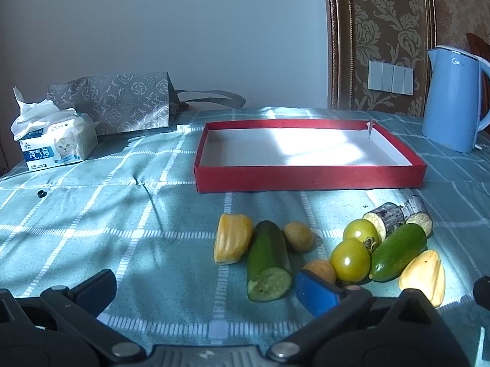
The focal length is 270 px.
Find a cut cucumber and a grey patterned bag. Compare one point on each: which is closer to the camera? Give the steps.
Cut cucumber: at (268, 264), depth: about 18.2 cm
Grey patterned bag: at (140, 101), depth: about 52.6 cm
Compare the depths: 18.2 < 52.6
Closer to the camera: cut cucumber
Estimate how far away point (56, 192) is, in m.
0.366
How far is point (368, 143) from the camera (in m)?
0.412
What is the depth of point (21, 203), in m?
0.350
